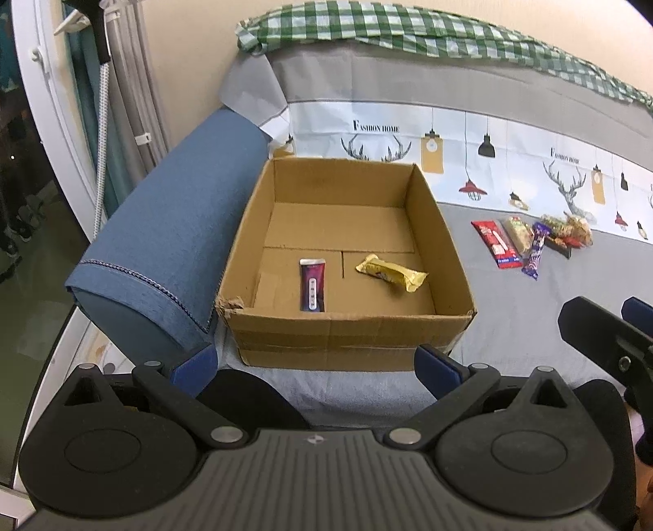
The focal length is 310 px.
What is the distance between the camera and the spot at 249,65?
Depth: 626 mm.
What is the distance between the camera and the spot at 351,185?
Depth: 570 mm.
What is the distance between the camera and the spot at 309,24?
Depth: 572 mm.
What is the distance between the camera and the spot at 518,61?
Depth: 547 mm.
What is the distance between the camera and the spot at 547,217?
Depth: 576 mm.
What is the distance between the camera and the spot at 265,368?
Depth: 398 mm.
